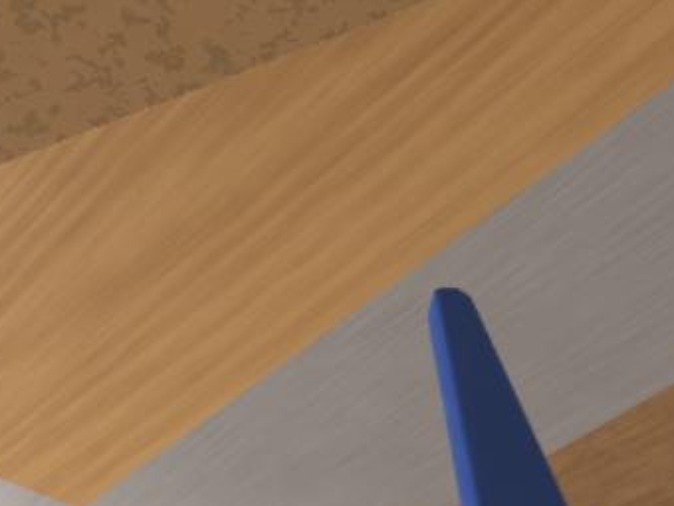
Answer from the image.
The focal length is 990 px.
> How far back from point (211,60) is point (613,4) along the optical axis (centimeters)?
approximately 5.7 cm
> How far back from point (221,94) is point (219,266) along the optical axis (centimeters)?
approximately 5.4 cm
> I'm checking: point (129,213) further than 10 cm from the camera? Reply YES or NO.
YES
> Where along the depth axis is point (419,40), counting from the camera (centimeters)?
approximately 27.8 cm
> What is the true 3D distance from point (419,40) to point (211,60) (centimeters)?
approximately 8.0 cm
